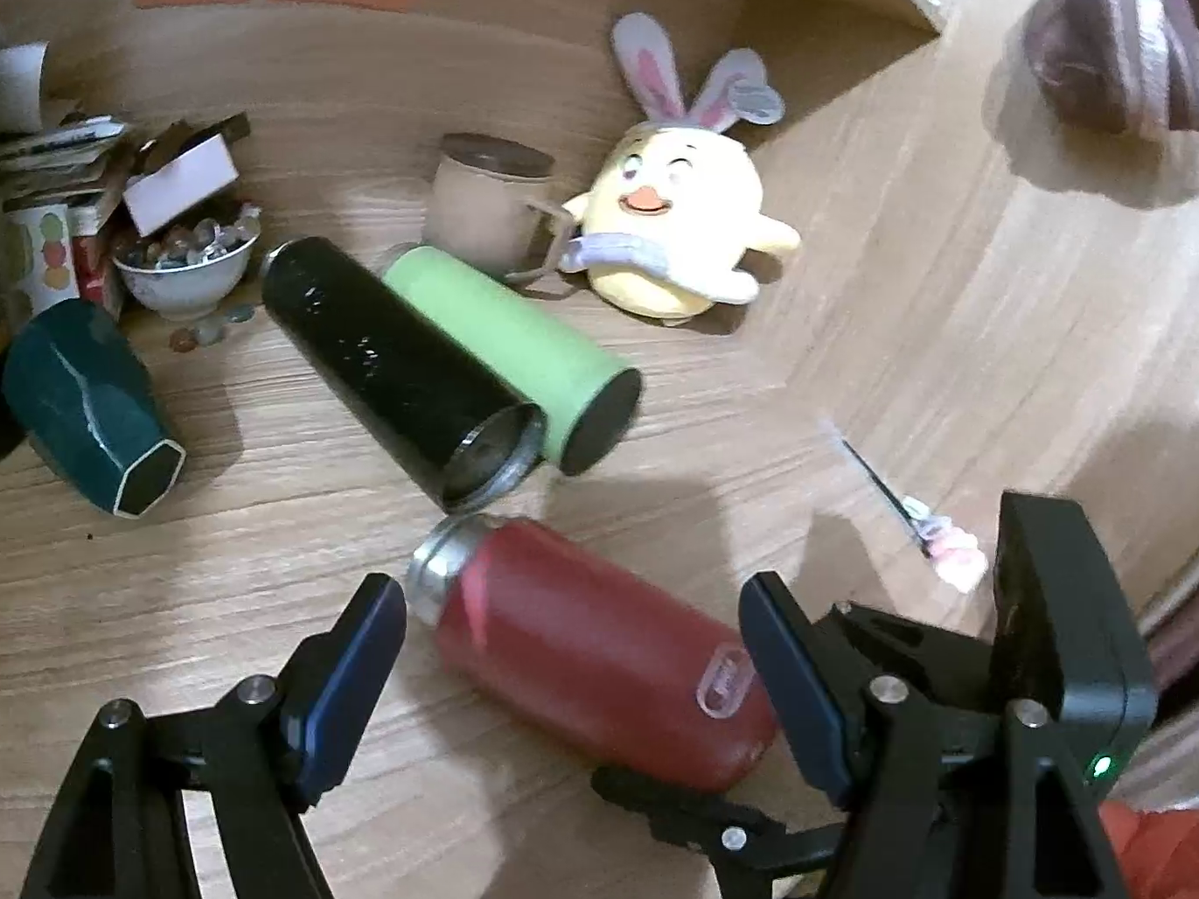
Q: If a point cloud filter discards everything beyond a cutoff distance, which of the beige mug or the black tumbler at <450, 422> could survive while the other is cut?
A: the black tumbler
Q: Suppose scene points in front of the lens get negative z values. Which object's z is the minimum of the two, the black tumbler at <450, 422> or the beige mug?
A: the beige mug
